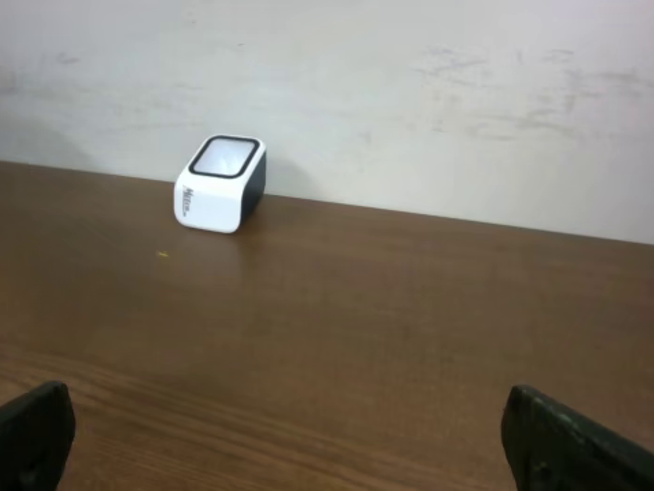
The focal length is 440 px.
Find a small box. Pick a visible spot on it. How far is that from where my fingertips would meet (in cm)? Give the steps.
Where the fingertips would meet: at (285, 406), depth ≈ 9.5 cm
Small box: at (222, 179), depth ≈ 53.5 cm
Ahead = object depth - fingertip depth = 53.5 - 9.5 = 44.0 cm
Right of the fingertips ≈ -7.6 cm
Down from the fingertips ≈ -11.3 cm
Straight-line distance = sqrt(ahead^2 + right^2 + down^2) = sqrt(44.0^2 + (-7.6)^2 + (-11.3)^2) = 46.1 cm
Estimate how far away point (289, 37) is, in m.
0.551
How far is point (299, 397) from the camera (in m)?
0.321
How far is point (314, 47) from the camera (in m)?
0.548
